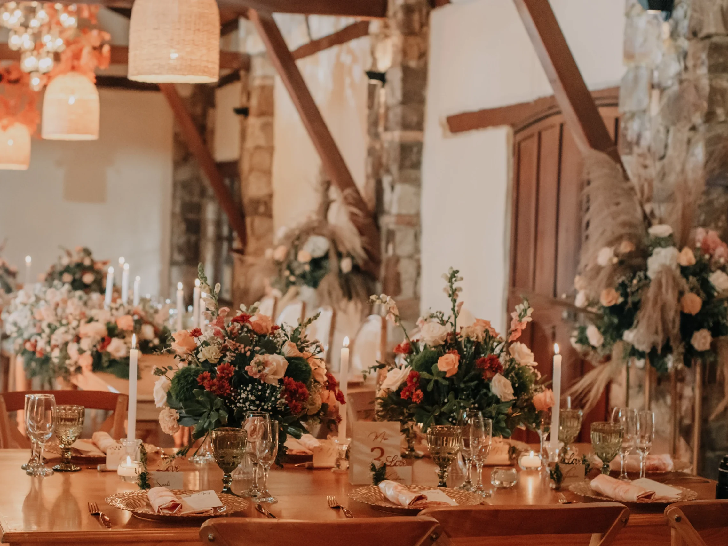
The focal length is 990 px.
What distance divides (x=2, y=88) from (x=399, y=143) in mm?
5769

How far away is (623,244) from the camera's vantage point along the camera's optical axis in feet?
13.0

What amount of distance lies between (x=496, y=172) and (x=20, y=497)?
445 centimetres

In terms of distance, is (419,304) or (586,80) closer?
(586,80)

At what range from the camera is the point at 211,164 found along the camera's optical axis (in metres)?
9.91

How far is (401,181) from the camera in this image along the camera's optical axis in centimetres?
693

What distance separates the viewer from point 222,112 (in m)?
11.0

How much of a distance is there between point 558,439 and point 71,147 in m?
9.42

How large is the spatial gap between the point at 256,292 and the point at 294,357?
4.95 meters

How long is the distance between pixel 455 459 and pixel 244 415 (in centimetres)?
54

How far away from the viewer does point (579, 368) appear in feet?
17.1

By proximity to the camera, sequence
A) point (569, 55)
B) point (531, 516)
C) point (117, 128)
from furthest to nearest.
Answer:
point (117, 128)
point (569, 55)
point (531, 516)

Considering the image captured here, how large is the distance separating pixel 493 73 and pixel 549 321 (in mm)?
1664

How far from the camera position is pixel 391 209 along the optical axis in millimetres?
6948

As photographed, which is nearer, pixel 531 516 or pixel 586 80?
pixel 531 516

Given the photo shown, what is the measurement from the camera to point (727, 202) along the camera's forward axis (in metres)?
4.05

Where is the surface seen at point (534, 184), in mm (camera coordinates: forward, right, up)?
(5811, 1006, 525)

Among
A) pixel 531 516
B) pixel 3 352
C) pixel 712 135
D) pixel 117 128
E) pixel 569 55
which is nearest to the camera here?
pixel 531 516

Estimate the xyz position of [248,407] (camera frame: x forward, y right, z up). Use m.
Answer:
(2.39, -0.28, -0.33)

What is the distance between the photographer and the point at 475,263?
6.41m

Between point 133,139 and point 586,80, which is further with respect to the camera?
point 133,139

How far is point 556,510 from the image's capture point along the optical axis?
68.1 inches

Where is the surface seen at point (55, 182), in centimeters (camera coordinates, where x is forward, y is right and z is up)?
(1111, -347, 102)
